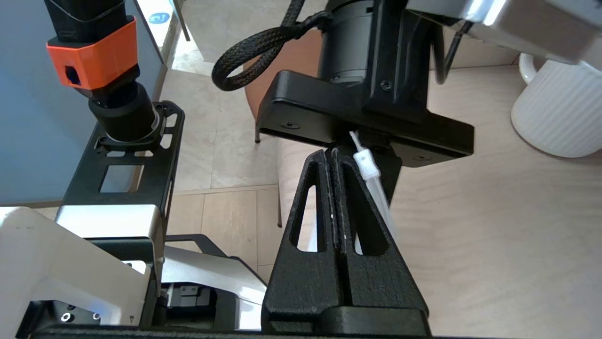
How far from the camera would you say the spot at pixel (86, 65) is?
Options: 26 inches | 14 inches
14 inches

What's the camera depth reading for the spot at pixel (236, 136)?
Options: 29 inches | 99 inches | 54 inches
54 inches

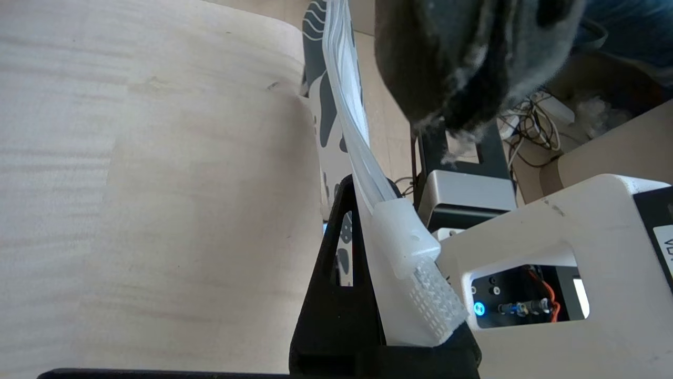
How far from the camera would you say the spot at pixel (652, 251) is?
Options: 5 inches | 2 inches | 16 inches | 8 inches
8 inches

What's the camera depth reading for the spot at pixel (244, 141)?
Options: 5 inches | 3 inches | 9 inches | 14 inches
9 inches

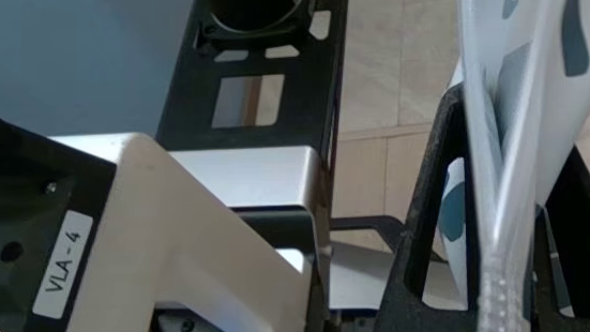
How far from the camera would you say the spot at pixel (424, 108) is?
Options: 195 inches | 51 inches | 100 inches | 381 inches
51 inches

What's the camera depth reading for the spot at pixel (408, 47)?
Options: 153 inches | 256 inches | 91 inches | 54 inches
54 inches

